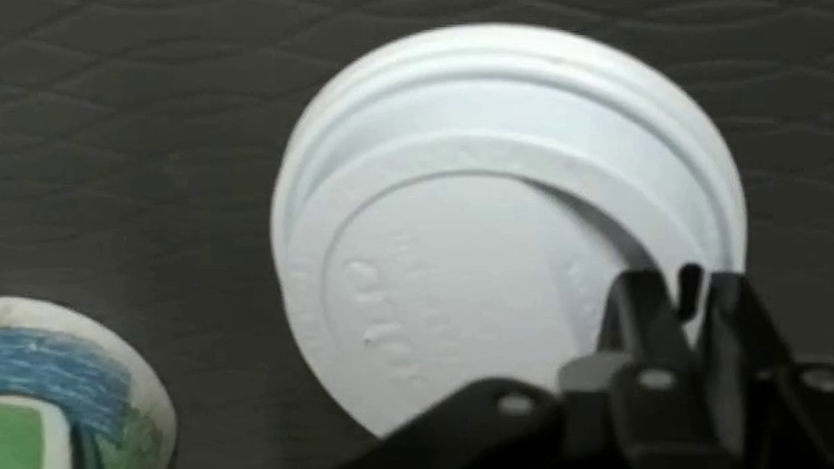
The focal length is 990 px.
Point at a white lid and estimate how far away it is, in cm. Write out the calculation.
Location: (450, 273)
Endpoints: (276, 269), (726, 146)
Span in pixels = sqrt((726 - 276)^2 + (269 - 146)^2) = 467 px
True span: about 8.0 cm
Depth = focal length * true span / span in pixels = 990 * 8.0 / 467 = 17.0 cm
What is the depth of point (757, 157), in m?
0.176
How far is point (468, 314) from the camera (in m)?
0.169
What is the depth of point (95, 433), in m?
0.204
